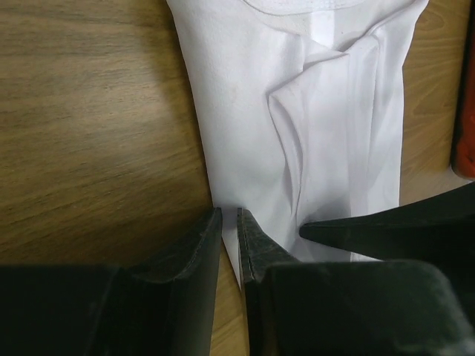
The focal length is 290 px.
Is it a move to the right to line the TCP up with the white cloth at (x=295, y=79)? Return a boolean.
=> true
With 3.6 cm more along my pointing direction, would I still be short of the white cloth? Return a boolean.
=> true
